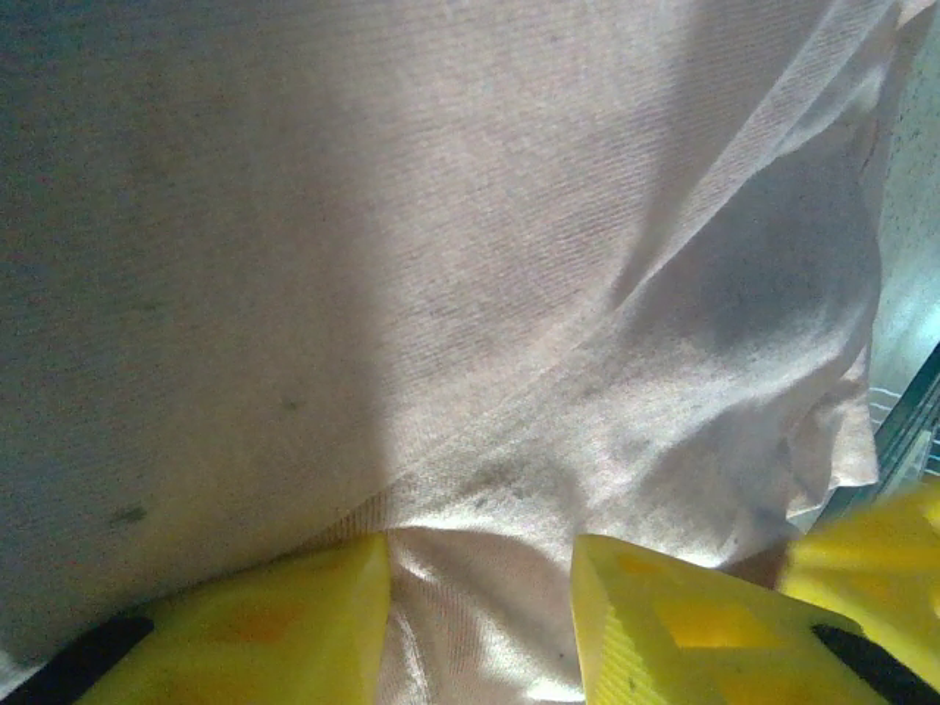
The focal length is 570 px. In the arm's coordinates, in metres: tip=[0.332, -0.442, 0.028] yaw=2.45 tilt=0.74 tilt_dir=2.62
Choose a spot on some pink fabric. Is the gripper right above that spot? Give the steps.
Pink fabric: pixel (441, 265)
Spot straight below the gripper: (434, 528)
Error right in the image ≈ 0.001 m
Error up in the image ≈ 0.047 m
Image right, in the arm's axes = (cos(yaw), sin(yaw)) = (cos(2.45), sin(2.45)) = (-0.770, 0.638)
Image up, in the arm's axes = (-sin(yaw), cos(yaw)) = (-0.638, -0.770)
Move = error right × image right + error up × image up = 0.001 × (-0.770, 0.638) + 0.047 × (-0.638, -0.770) = (-0.031, -0.036) m
New position = tip + move = (0.332, -0.442) + (-0.031, -0.036) = (0.301, -0.478) m
Length of the move = √((-0.031)² + (-0.036)²) = 0.048 m
Lined up (within 0.02 m)? 0.048 ≥ 0.02, so no
